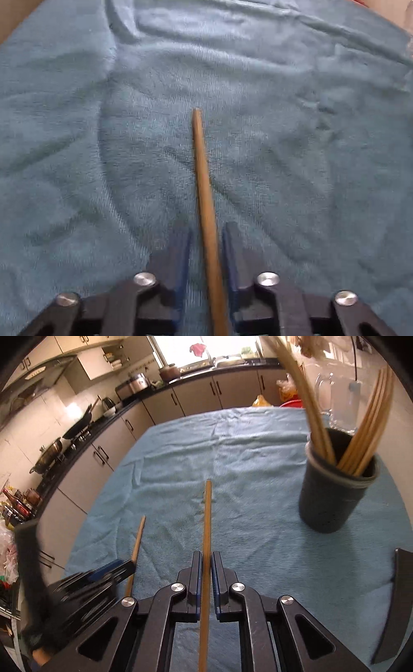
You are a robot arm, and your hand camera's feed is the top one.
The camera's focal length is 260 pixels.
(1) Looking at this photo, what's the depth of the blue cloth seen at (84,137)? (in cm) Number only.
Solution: 14.3
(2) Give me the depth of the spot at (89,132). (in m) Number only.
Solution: 0.145
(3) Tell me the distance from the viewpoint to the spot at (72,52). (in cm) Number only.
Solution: 17.5
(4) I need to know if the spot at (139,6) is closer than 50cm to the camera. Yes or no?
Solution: yes
